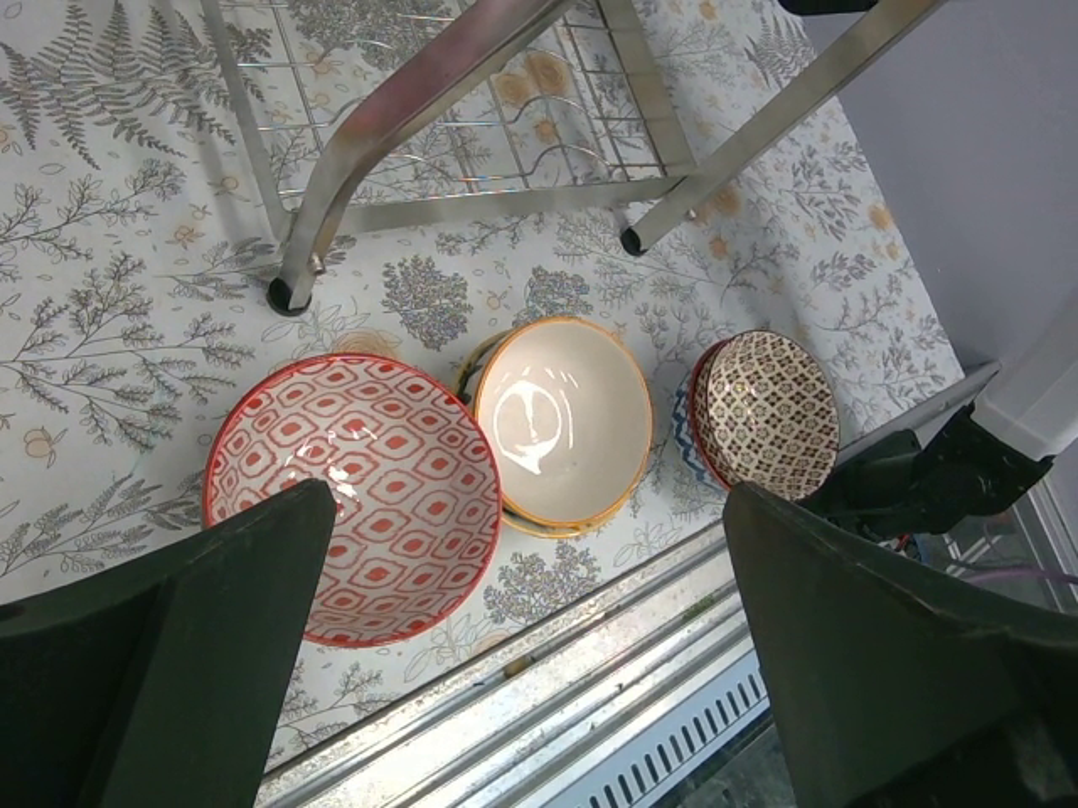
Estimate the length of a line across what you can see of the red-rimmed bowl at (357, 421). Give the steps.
True span ≈ 11.9 cm
Edges: (261, 383), (459, 604)
Span in pixels = √((459 − 261)² + (604 − 383)²) = 297 px
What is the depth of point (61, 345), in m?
0.315
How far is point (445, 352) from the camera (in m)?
0.410
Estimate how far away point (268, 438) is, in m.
0.279
